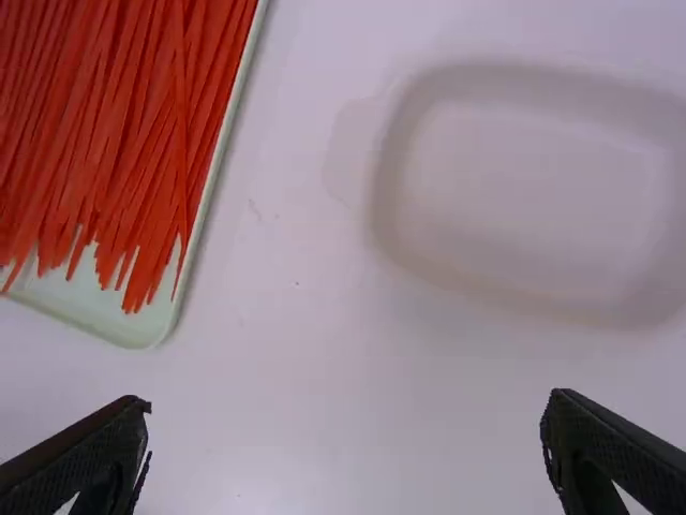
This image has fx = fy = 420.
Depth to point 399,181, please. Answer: The z-distance from the camera to point 399,181 is 270 mm.
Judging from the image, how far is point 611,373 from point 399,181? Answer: The Euclidean distance from point 611,373 to point 399,181 measures 176 mm.
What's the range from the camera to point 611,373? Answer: The depth of point 611,373 is 254 mm.
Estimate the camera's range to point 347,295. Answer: Point 347,295 appears at a camera distance of 286 mm.
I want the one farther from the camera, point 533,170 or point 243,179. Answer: Comparing how far point 533,170 and point 243,179 are from the camera, the farther is point 243,179.
